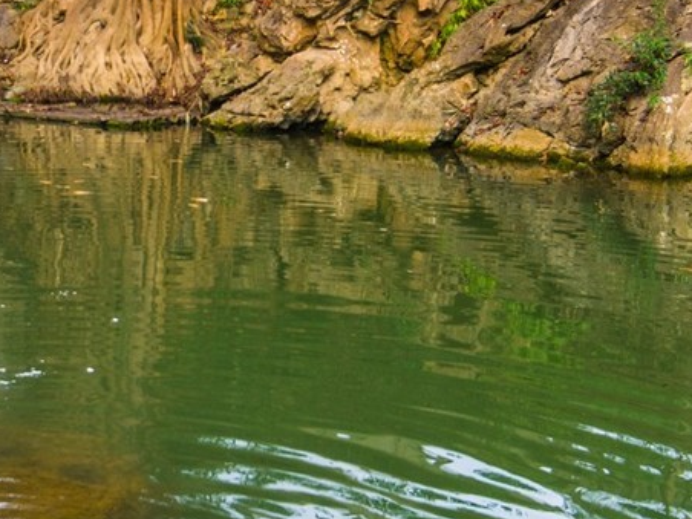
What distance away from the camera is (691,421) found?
656cm

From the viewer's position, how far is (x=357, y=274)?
9.08 m

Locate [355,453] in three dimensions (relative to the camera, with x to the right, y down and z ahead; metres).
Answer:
(0.03, 0.82, 5.93)

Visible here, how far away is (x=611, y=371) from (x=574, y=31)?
8.18 metres

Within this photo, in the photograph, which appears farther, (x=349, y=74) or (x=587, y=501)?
(x=349, y=74)

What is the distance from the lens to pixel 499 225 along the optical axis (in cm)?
1094

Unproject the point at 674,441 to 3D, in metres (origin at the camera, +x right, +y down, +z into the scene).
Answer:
(1.41, 0.78, 6.30)

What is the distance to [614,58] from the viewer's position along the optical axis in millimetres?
14441

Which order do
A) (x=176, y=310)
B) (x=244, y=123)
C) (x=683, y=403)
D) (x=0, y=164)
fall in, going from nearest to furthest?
(x=683, y=403), (x=176, y=310), (x=0, y=164), (x=244, y=123)

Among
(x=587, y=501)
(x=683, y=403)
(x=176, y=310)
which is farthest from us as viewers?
(x=176, y=310)

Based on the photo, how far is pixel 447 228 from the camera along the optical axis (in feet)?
35.2

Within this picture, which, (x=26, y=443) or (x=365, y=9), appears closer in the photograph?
(x=26, y=443)

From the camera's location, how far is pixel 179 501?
17.6ft

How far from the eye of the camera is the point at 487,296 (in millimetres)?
8699

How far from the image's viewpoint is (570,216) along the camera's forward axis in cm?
1148

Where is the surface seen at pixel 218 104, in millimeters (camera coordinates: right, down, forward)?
(-1598, -1938, 16974)

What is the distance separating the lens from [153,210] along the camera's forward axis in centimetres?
1113

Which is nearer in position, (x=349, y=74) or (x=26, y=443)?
(x=26, y=443)

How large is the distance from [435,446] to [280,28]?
11.6m

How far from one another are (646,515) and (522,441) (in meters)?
0.83

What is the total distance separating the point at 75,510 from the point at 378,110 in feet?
36.0

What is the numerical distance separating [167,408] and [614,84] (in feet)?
28.9

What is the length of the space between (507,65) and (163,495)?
10712 mm
